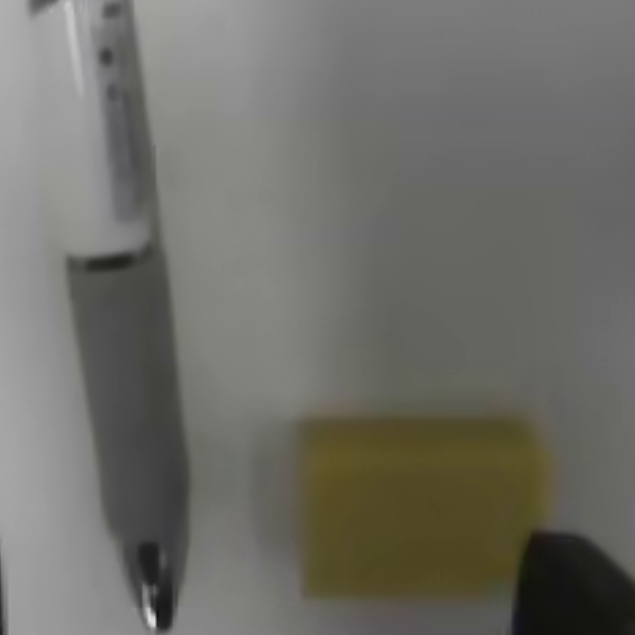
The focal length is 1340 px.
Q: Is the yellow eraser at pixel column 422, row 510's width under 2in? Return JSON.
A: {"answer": true}
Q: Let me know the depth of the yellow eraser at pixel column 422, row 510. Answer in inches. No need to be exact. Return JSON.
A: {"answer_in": 7}
